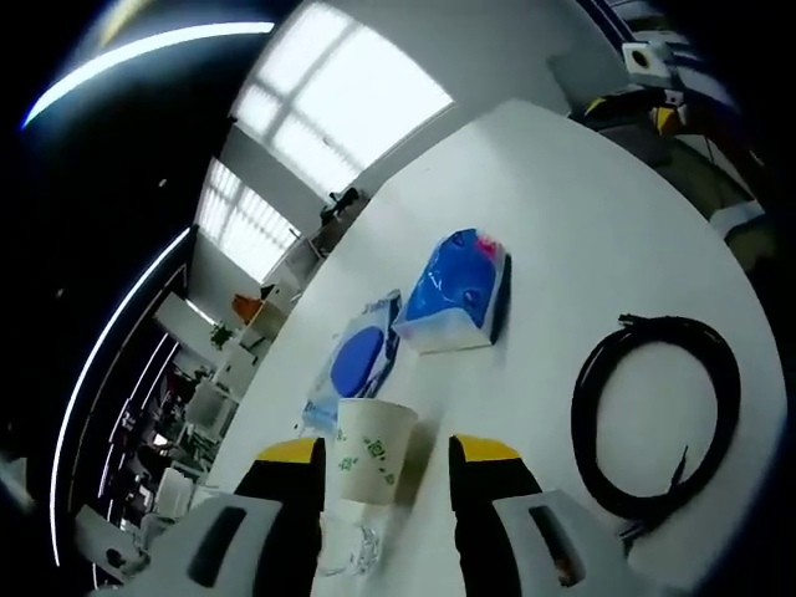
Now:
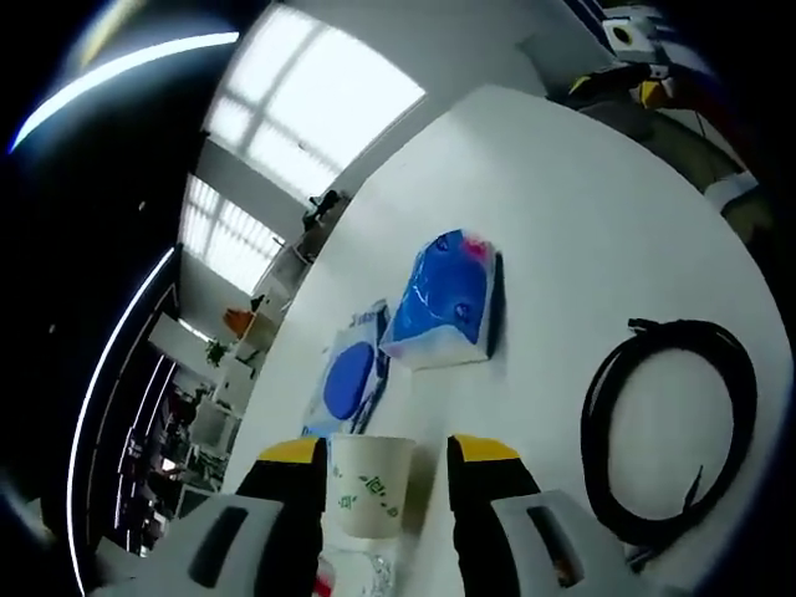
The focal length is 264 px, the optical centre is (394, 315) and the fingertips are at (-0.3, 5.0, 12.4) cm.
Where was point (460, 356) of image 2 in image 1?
[466, 341]
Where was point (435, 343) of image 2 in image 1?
[444, 326]
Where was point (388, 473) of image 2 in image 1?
[390, 439]
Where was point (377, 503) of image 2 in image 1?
[376, 467]
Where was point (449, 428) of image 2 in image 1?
[450, 410]
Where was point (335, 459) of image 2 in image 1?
[340, 423]
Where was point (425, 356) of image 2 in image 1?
[433, 339]
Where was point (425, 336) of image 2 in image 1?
[436, 317]
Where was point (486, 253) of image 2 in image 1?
[497, 252]
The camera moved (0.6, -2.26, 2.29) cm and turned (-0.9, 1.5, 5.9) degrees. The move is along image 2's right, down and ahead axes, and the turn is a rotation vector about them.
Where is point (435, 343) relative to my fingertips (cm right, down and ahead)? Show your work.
Match in image 1: (444, 326)
Lens distortion: small
Without the rotation = (444, 326) rotated by (0.9, -1.5, -5.9) degrees = (438, 317)
Disparity in y = 317 - 343 = -26 px
Pixels from centre = 317 - 315 = 2 px
Depth = (focal length * move down - pixels from centre * move ahead) / disparity = (264 * (-2.26) - 2 * 2.29) / (-26) = (-596.64 - 4.58) / (-26) = -601.22 / (-26) = 23.1 cm
Right of the camera = (x - centre x) * depth / focal length = (435 - 394) * 23.1 / 264 = 3.6 cm
Down from the camera = (y - centre y) * depth / focal length = (343 - 315) * 23.1 / 264 = 2.5 cm
Offset = (right, down, depth) - fingertips = (3.6, 2.5, 23.1) - (-0.3, 5.0, 12.4) = (3.9, -2.5, 10.7) cm
Is that point where the fingertips would close? no
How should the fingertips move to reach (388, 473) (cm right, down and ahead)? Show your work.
Match in image 1: (390, 439)
Lens distortion: too large to triangulate
Depth: about 17.2 cm
Right of the camera: about -0.4 cm
Down from the camera: about 11.8 cm
Offset = (right, down, depth) - fingertips = (-0.4, 11.8, 17.2) - (-0.3, 5.0, 12.4) = (-0.1, 6.8, 4.8) cm
Is that point where the fingertips would close? no
